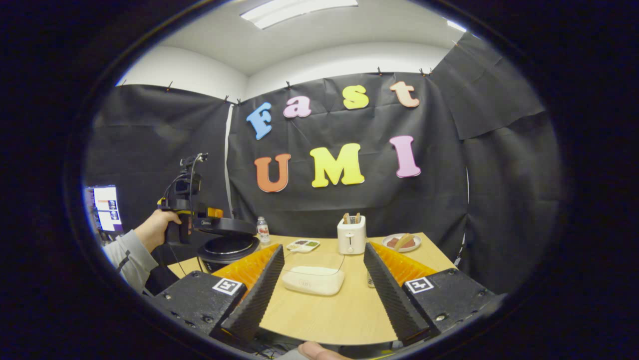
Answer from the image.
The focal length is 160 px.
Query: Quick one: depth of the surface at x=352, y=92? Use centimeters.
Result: I'd estimate 108.1 centimeters.
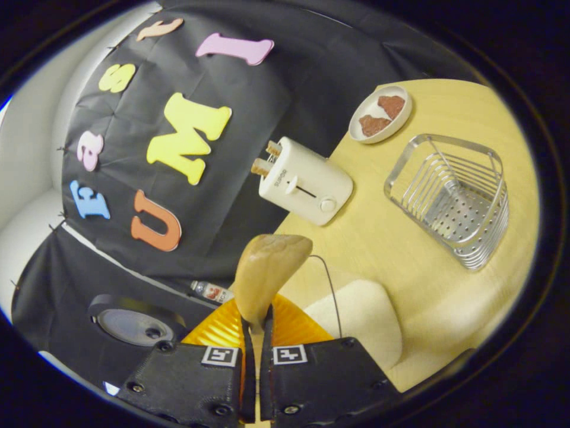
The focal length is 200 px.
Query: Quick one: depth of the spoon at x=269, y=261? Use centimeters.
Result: I'd estimate 9.2 centimeters.
